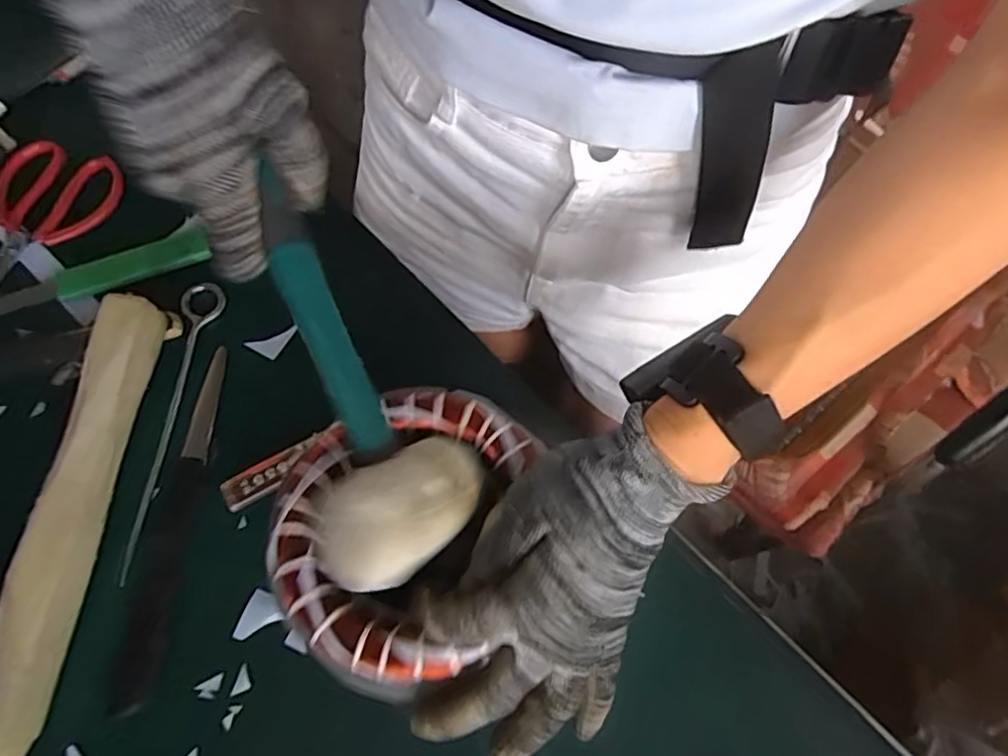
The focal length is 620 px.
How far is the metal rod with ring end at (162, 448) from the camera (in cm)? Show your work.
Opposite edges: (223, 291), (118, 582)
True size across the line of sight ≈ 22.3 cm
Apparent size = √((223 - 118)² + (582 - 291)²) = 309 px
Distance = focal length × true size / apparent size = 620 × 22.3 / 309 = 44.7 cm
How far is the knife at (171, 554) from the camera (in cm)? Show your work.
Opposite edges: (218, 348), (129, 715)
True size across the line of sight ≈ 25.8 cm
Apparent size = √((218 - 129)² + (715 - 348)²) = 378 px
Distance = focal length × true size / apparent size = 620 × 25.8 / 378 = 42.3 cm
